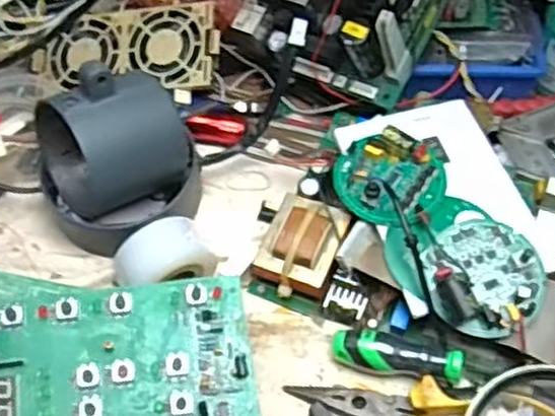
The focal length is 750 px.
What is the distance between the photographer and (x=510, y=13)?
1.883ft

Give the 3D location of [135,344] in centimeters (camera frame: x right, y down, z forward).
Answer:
(-8.1, 7.7, 42.3)

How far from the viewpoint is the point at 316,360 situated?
47.2 centimetres

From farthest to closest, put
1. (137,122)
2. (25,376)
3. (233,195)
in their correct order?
(233,195)
(137,122)
(25,376)

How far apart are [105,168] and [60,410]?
149mm

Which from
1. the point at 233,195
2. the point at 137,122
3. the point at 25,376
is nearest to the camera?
the point at 25,376

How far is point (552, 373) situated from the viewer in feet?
1.377

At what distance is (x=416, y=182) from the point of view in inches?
18.95

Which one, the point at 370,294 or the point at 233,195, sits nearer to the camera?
the point at 370,294

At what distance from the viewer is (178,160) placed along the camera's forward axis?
49.9 cm

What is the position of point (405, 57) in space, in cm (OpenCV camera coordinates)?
(8.9, -10.4, 51.7)

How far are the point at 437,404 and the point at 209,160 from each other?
22.4 cm

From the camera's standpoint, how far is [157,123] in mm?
480

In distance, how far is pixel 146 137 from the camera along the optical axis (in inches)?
18.81

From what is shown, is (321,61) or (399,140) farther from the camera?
(321,61)

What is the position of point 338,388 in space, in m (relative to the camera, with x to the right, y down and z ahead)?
(0.037, 0.111, 0.460)

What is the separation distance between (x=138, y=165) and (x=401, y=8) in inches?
8.41

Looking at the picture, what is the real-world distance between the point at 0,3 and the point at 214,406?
13.90 inches

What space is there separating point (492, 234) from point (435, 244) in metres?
0.036

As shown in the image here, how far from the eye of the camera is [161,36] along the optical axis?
0.550m

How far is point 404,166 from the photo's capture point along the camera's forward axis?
0.487m

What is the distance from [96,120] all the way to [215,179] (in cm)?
11.8

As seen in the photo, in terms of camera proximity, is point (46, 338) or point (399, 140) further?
point (399, 140)
